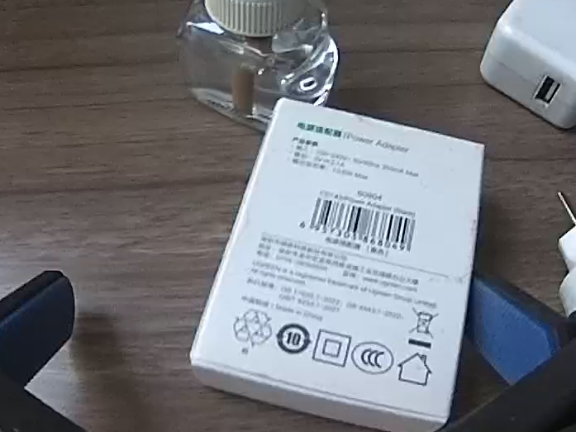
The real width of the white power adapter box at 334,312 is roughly 5.8 centimetres.
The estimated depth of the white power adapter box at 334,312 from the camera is 13.6 centimetres.
